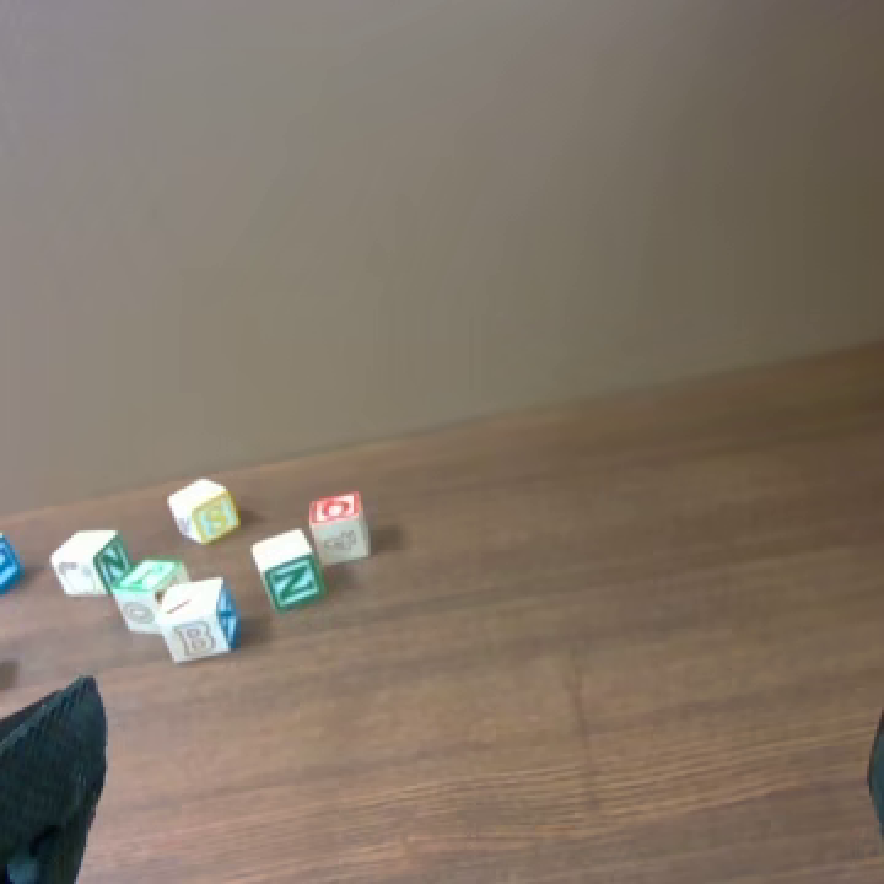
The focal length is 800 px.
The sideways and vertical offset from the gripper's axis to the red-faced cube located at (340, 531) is 9 cm left and 18 cm down.
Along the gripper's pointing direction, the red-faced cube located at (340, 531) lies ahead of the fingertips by 34 cm.
